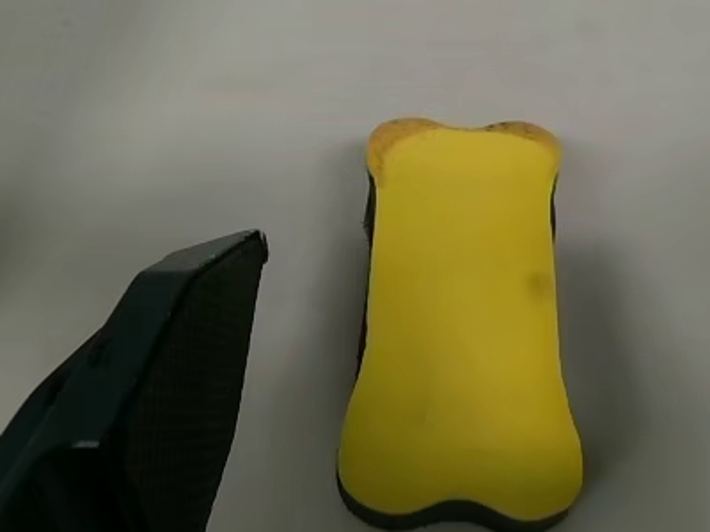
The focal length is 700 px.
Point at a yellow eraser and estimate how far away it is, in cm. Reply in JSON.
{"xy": [458, 428], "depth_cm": 10.3}
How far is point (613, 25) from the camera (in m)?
0.169
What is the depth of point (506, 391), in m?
0.106
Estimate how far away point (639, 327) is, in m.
0.125
